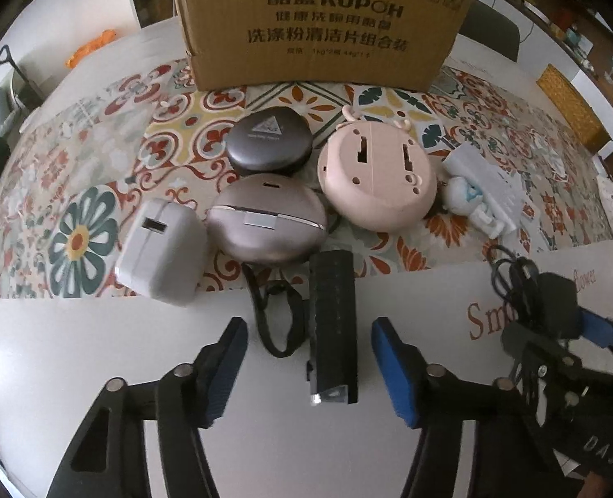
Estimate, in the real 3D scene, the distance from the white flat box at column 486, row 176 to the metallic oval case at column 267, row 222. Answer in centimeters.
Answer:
approx 16.3 cm
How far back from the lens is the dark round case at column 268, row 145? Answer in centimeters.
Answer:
The dark round case at column 268, row 145 sits about 13.3 cm away.
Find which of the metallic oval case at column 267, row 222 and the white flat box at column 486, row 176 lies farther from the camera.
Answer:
That's the white flat box.
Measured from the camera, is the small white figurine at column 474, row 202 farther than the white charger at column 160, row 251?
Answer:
Yep.
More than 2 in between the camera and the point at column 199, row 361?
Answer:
Yep.
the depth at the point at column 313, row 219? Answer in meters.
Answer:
Maybe 0.120 m.
